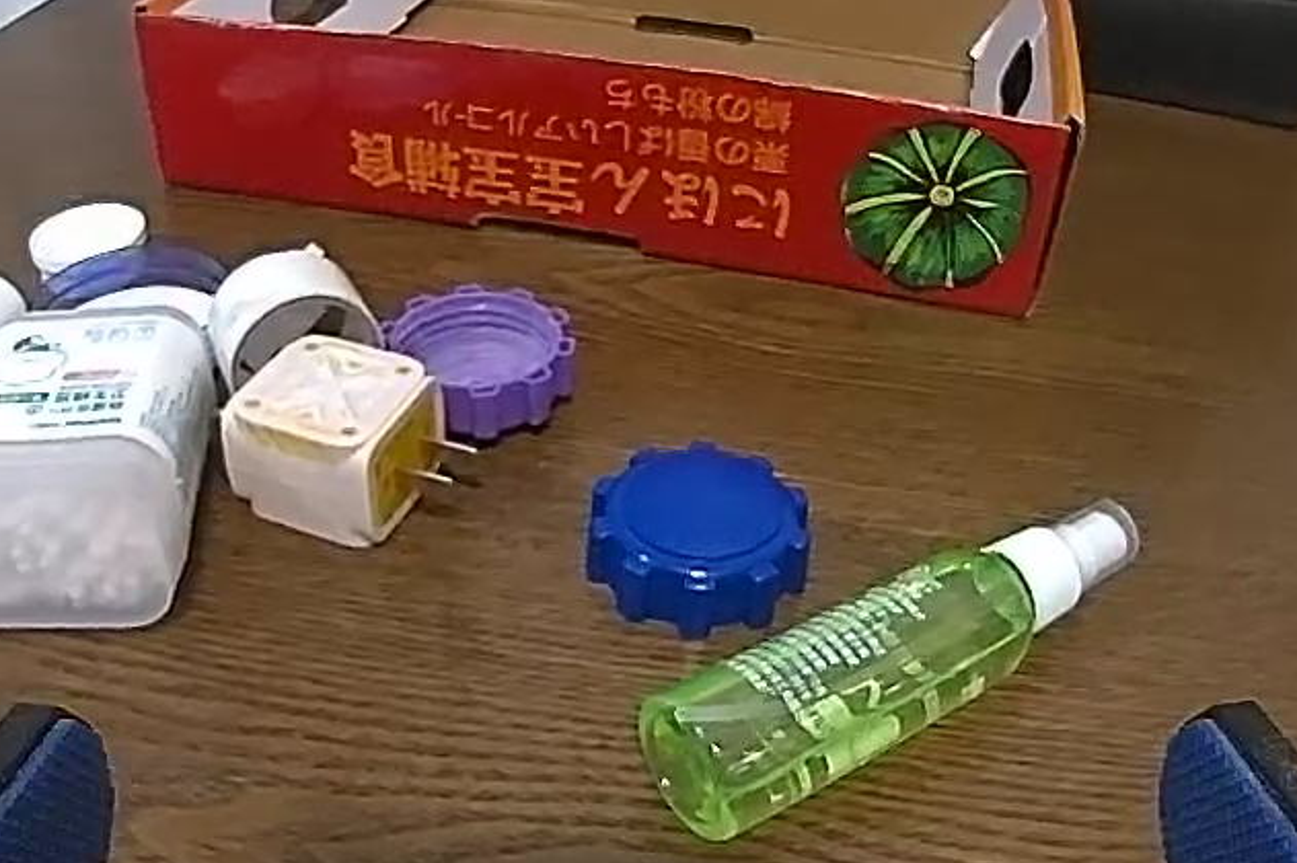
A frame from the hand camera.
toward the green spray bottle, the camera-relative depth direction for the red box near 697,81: closer
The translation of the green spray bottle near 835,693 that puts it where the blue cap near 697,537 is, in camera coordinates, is 0.024 m to the left, 0.022 m up and 0.054 m forward.
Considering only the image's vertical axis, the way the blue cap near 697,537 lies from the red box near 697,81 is down.
